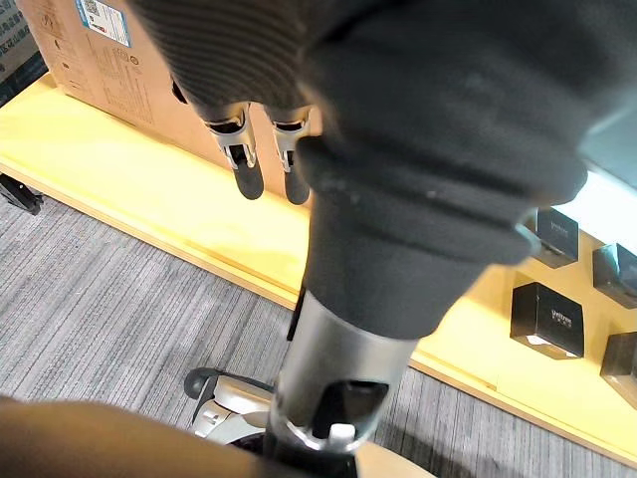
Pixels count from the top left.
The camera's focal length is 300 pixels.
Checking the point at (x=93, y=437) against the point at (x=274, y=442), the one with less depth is the point at (x=93, y=437).
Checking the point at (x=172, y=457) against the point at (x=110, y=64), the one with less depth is the point at (x=172, y=457).
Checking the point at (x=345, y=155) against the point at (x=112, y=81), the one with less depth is the point at (x=345, y=155).
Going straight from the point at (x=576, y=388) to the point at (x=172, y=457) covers 65.7 centimetres.
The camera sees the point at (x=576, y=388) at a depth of 49.9 centimetres.
